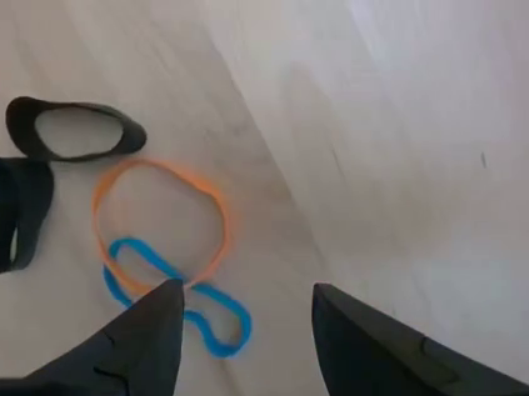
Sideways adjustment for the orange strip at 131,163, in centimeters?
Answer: 4.6 centimeters left or so.
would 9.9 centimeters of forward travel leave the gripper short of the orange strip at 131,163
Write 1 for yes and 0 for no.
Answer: 0
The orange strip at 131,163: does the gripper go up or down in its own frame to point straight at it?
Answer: Go up.
